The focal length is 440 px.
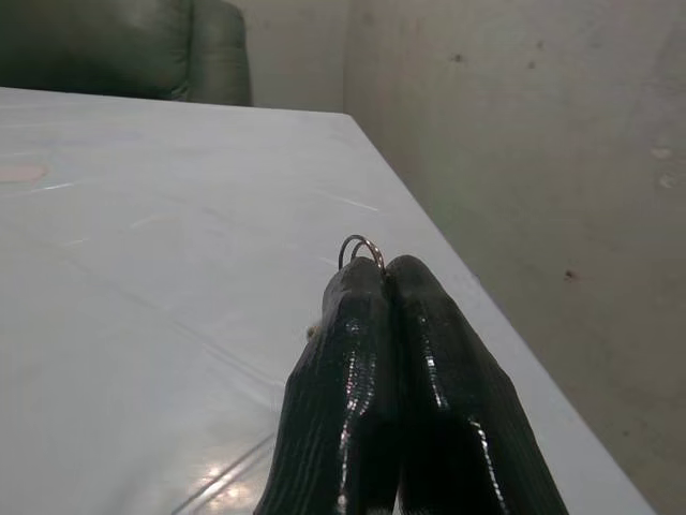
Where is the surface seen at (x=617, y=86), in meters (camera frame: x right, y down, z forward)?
(0.267, -0.159, 0.423)

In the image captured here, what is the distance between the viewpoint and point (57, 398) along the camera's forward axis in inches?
8.02

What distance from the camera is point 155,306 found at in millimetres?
269

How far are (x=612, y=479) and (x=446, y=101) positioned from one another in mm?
705

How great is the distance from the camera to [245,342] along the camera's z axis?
0.25 meters

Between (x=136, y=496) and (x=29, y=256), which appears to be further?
(x=29, y=256)

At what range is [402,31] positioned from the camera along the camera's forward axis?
0.95 metres

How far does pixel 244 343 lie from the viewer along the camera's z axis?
0.808 ft

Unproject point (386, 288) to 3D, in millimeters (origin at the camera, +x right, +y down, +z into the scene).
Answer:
(9, 7, 85)

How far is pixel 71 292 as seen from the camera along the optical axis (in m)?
0.27

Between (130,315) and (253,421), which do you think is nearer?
(253,421)

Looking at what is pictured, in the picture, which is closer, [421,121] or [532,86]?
[532,86]

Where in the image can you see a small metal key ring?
(360,249)

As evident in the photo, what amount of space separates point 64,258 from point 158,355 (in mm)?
132

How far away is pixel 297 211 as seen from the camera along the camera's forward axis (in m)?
0.40

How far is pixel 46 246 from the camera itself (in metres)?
0.32

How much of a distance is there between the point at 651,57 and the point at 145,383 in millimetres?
475

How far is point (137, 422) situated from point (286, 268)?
0.15m
